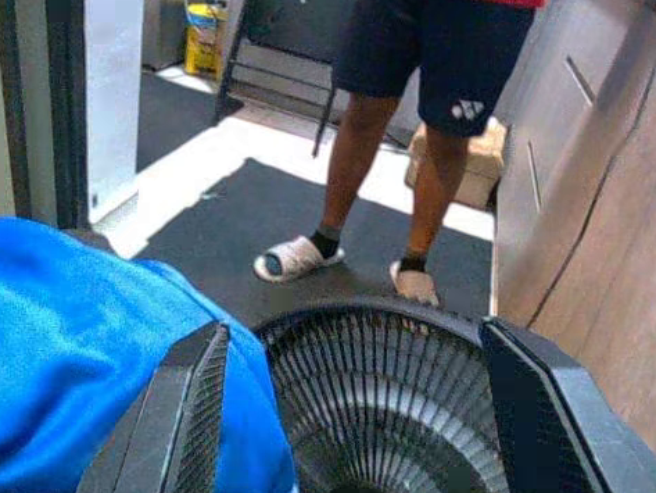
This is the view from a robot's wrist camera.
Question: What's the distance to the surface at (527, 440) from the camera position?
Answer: 3.5 in.

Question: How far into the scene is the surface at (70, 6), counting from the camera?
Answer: 36.2 in.

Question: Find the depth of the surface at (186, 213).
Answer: 55.0 in.

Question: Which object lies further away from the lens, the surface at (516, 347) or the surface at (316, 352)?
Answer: The surface at (316, 352).

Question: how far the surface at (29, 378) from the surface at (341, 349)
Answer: 9.5 in.

